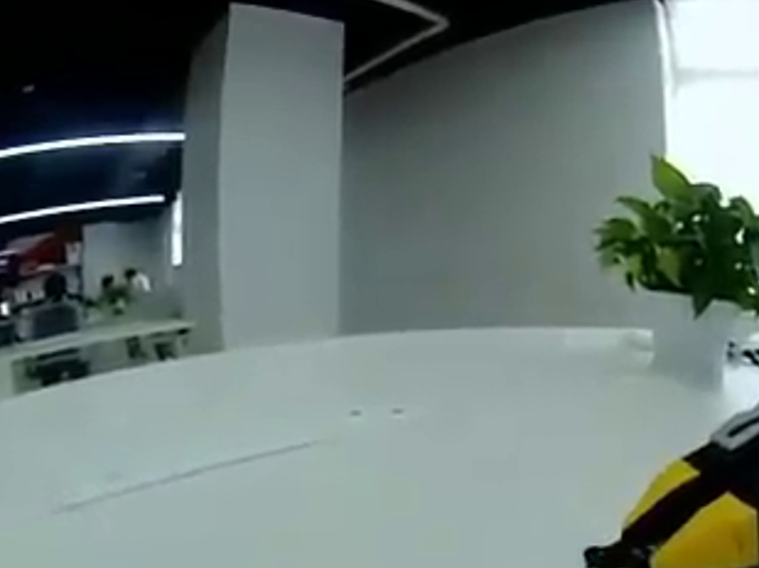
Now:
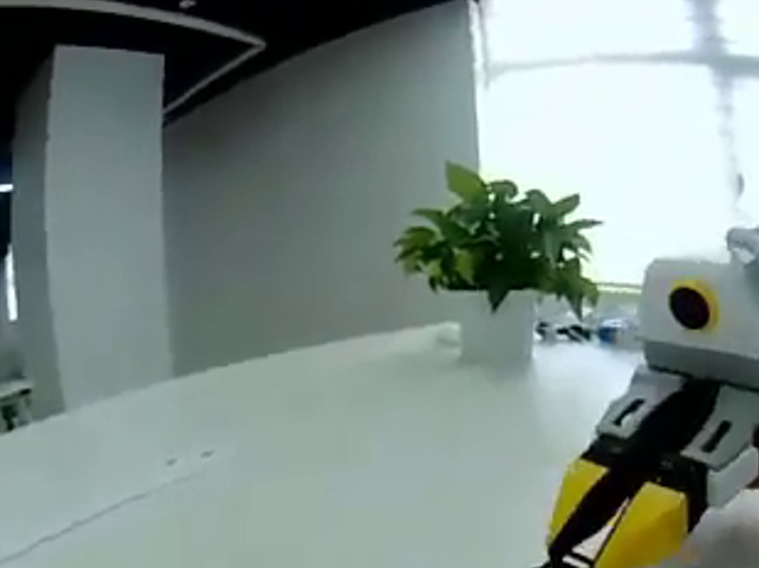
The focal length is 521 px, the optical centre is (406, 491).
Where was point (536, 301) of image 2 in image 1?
[733, 315]
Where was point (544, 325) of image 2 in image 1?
[732, 345]
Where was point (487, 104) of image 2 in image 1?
[675, 109]
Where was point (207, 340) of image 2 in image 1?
[380, 305]
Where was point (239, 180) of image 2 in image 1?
[420, 156]
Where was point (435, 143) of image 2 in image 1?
[624, 141]
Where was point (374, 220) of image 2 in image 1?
[559, 210]
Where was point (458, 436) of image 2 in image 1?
[674, 442]
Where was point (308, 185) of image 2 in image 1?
[490, 169]
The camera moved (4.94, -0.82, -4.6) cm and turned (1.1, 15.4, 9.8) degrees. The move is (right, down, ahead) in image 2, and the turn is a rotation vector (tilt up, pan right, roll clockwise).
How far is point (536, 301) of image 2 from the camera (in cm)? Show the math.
Match in image 1: (733, 315)
Lens distortion: too large to triangulate
Depth by eye ~ 85.2 cm
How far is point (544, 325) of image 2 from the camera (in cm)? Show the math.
Match in image 1: (732, 345)
Lens distortion: too large to triangulate
Depth by eye ~ 122.8 cm
